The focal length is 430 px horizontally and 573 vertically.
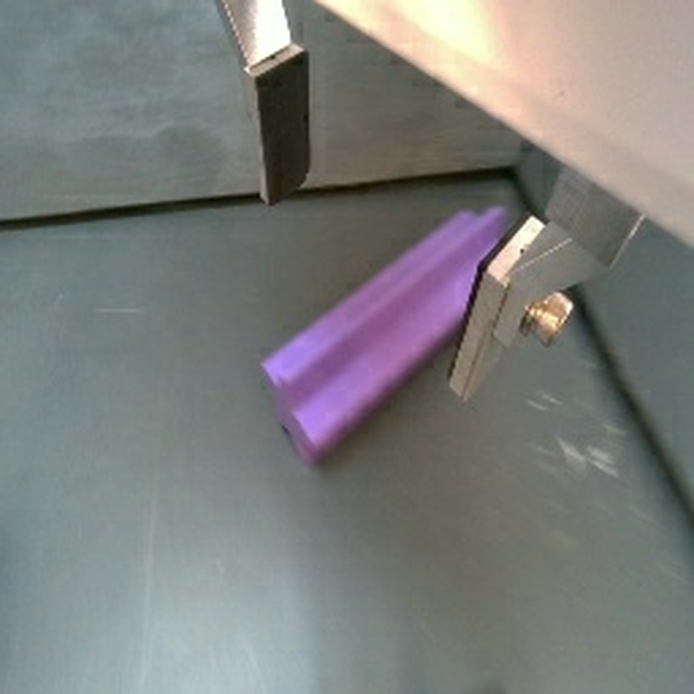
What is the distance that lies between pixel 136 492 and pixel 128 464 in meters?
0.013

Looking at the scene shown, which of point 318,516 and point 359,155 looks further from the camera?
point 359,155

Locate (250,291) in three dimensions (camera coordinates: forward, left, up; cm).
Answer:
(26.6, 5.5, 2.8)

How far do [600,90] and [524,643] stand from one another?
171 millimetres

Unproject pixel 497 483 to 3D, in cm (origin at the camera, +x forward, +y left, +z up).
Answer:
(20.8, -7.8, -4.9)

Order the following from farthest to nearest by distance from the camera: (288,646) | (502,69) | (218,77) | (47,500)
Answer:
(218,77) > (47,500) > (288,646) > (502,69)

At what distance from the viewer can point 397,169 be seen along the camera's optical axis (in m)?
0.311

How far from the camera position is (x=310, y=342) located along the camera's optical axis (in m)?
0.210

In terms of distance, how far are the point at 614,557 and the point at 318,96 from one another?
26.8 cm

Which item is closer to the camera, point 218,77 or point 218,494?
point 218,494

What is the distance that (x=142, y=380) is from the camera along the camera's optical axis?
0.762 feet

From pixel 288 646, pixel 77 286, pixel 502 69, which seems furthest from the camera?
pixel 77 286

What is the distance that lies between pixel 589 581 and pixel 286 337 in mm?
176

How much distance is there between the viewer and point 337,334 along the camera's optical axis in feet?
0.659

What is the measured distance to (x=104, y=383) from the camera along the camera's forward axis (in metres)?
0.231

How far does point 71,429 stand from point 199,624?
0.105 m

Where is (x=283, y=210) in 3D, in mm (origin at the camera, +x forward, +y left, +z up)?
(305, 40, 75)

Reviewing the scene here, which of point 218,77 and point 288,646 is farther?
point 218,77

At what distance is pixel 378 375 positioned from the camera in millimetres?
204

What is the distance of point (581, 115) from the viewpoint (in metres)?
0.062

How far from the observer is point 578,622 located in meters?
0.179

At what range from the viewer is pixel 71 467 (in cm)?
20.7

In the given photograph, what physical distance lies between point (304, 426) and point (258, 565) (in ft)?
0.165
